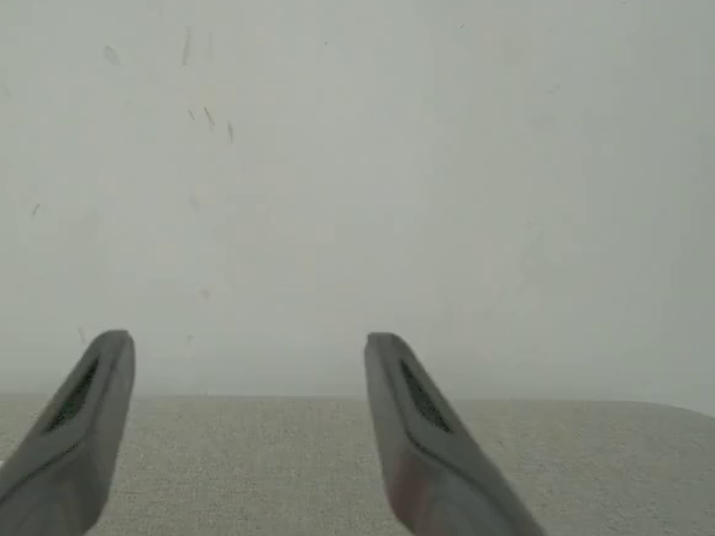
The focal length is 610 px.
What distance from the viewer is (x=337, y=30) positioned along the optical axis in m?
0.494

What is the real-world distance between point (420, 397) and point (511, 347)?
0.547 m

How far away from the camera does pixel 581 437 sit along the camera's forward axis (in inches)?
17.75

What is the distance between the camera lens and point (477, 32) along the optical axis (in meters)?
0.509

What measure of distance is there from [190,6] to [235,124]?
0.099 meters

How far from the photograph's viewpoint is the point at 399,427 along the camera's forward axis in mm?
86

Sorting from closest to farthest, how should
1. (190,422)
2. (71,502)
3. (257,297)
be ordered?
(71,502), (190,422), (257,297)

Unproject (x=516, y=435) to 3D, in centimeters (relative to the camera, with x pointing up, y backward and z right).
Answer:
(-11.6, -44.2, 10.7)

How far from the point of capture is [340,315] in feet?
1.922

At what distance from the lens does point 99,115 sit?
49.0 cm

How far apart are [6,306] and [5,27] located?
0.844ft

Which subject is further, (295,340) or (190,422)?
(295,340)

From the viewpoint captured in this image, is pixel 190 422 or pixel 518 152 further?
pixel 518 152

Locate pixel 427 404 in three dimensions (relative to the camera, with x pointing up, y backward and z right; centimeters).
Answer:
(-2.0, -9.1, 1.0)

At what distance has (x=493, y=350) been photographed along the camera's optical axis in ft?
2.028

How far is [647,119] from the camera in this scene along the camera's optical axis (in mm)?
548

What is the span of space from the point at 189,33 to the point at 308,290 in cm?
24.9

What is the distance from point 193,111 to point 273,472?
11.95 inches

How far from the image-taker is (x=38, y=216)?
51.3cm

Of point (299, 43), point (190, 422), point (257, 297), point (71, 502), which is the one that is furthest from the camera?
point (257, 297)

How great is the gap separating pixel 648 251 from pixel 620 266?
0.026 meters

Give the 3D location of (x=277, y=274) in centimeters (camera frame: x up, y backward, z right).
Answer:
(-0.7, -56.3, -7.7)
